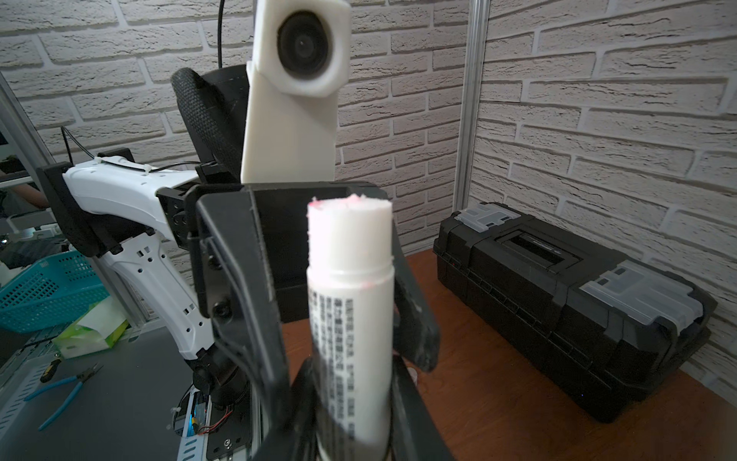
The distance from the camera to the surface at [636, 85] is 45.7cm.
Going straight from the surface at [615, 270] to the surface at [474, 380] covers 29.8cm.
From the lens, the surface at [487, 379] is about 48.3cm away.
